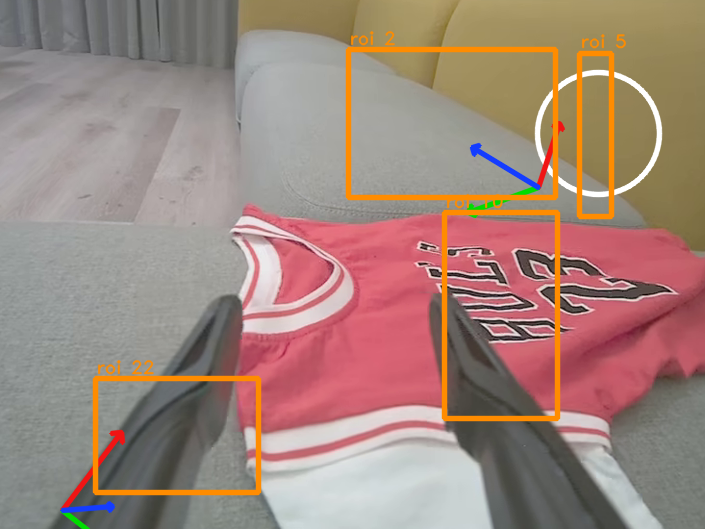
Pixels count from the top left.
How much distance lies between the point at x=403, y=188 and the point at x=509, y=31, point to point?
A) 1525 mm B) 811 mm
B) 811 mm
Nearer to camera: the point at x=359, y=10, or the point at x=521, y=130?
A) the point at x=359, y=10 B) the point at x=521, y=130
B) the point at x=521, y=130
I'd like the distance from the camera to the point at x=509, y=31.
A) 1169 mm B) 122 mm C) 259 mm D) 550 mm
A) 1169 mm
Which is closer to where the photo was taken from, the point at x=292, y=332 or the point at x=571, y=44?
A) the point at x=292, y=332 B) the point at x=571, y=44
A) the point at x=292, y=332
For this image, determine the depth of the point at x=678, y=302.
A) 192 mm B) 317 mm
B) 317 mm
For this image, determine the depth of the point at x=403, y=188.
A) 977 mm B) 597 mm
B) 597 mm
